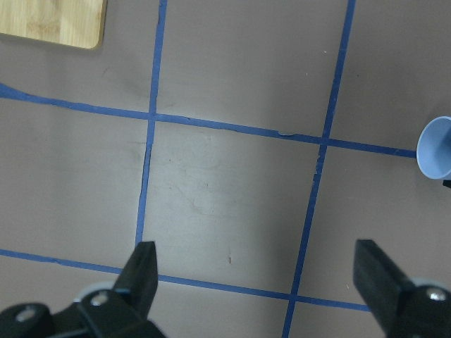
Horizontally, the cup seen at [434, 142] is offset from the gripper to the right.
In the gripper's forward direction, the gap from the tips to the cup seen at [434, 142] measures 11.5in.
